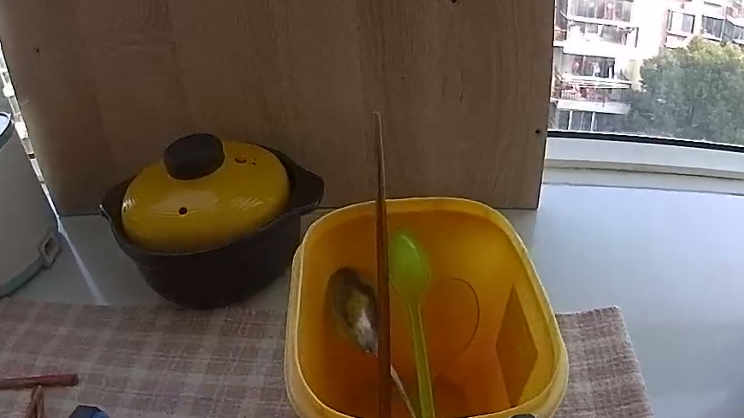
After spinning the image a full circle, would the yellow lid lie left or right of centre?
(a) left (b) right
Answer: a
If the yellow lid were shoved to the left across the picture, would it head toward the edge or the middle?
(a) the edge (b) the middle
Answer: a
